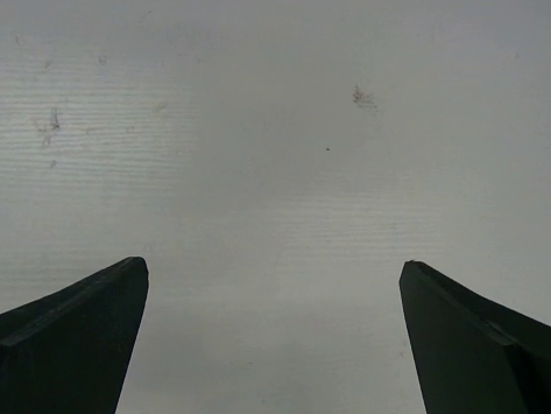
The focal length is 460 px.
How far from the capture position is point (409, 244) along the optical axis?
0.31 m

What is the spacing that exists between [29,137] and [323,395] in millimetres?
236

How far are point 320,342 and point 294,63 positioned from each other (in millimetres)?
182

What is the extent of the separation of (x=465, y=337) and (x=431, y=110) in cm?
26.1

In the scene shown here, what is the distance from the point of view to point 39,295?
25.3 cm

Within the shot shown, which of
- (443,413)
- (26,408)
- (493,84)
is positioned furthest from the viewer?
(493,84)

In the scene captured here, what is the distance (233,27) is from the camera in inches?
11.44

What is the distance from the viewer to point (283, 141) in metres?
0.29

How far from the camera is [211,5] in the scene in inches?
11.33

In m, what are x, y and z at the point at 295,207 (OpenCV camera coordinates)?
(0.013, 0.000, 0.294)

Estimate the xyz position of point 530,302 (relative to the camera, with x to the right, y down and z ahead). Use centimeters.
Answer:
(19.5, 7.3, 33.7)

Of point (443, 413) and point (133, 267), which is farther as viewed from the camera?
point (133, 267)

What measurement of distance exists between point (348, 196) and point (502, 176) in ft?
0.42

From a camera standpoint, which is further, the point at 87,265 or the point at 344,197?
the point at 344,197

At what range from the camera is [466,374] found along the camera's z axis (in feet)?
0.30

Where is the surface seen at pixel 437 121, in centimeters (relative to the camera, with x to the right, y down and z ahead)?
(11.7, -6.1, 32.5)

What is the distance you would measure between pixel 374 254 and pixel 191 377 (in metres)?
0.14

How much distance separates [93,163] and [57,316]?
185 mm

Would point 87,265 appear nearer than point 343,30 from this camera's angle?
Yes

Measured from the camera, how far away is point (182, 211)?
0.28 metres

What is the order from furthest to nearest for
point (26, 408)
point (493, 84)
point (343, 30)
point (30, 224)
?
point (493, 84) → point (343, 30) → point (30, 224) → point (26, 408)

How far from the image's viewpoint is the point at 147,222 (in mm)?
270

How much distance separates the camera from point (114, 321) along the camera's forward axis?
125 mm
